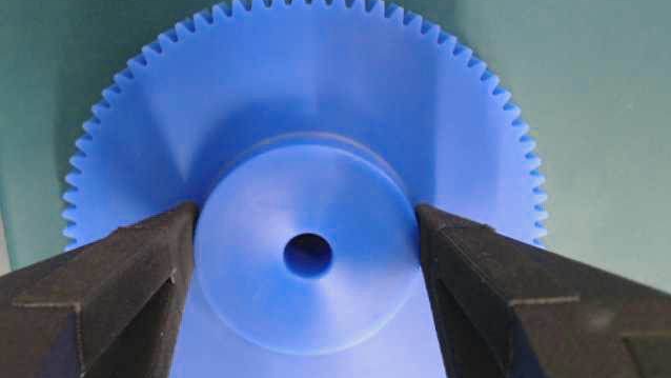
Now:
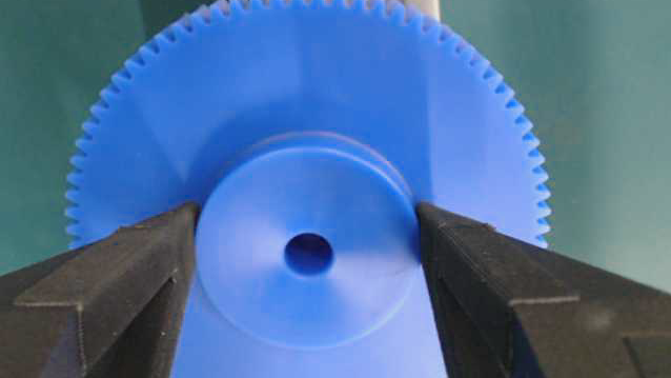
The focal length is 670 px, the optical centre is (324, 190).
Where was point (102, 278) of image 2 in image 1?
on the gripper
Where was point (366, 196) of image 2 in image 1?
moved
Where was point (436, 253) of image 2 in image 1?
on the gripper
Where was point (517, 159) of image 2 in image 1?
moved
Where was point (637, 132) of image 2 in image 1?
out of view
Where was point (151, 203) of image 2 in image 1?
moved
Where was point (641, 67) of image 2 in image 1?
out of view
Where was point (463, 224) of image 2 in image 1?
on the gripper
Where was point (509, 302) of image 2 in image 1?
on the gripper
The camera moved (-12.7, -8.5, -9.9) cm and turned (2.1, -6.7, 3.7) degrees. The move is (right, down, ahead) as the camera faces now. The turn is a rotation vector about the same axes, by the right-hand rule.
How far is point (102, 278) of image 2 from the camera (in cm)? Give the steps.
Match in image 1: it moves with the camera, so can't triangulate
Depth by eye ≈ 11.2 cm
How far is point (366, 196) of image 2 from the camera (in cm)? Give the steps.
Match in image 1: it moved, so can't triangulate
Depth by eye ≈ 15.6 cm
